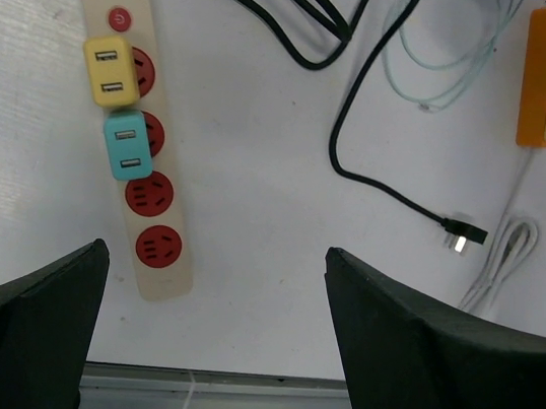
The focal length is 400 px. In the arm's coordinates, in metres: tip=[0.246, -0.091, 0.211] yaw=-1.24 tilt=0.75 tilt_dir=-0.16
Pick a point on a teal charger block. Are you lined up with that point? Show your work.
Teal charger block: at (126, 133)
Going straight down, the gripper lands at: (135, 180)
Error right in the picture ≈ -0.012 m
Error up in the picture ≈ 0.038 m
Picture right, in the arm's axes = (cos(yaw), sin(yaw)) = (cos(-1.24), sin(-1.24)) = (0.325, -0.946)
Picture up, in the arm's axes = (-sin(yaw), cos(yaw)) = (0.946, 0.325)
Move = error right × picture right + error up × picture up = -0.012 × (0.325, -0.946) + 0.038 × (0.946, 0.325) = (0.032, 0.024) m
Target = tip + move = (0.246, -0.091) + (0.032, 0.024) = (0.278, -0.067) m
Distance to move = √(0.032² + 0.024²) = 0.040 m
Lined up (within 0.02 m)? 0.040 ≥ 0.02, so no
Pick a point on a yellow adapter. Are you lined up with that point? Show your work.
Yellow adapter: at (108, 54)
Going straight down, the gripper lands at: (135, 180)
Error right in the picture ≈ -0.021 m
Error up in the picture ≈ 0.084 m
Picture right, in the arm's axes = (cos(yaw), sin(yaw)) = (cos(-1.24), sin(-1.24)) = (0.325, -0.946)
Picture up, in the arm's axes = (-sin(yaw), cos(yaw)) = (0.946, 0.325)
Move = error right × picture right + error up × picture up = -0.021 × (0.325, -0.946) + 0.084 × (0.946, 0.325) = (0.073, 0.047) m
Target = tip + move = (0.246, -0.091) + (0.073, 0.047) = (0.319, -0.044) m
Distance to move = √(0.073² + 0.047²) = 0.087 m
Lined up (within 0.02 m)? 0.087 ≥ 0.02, so no
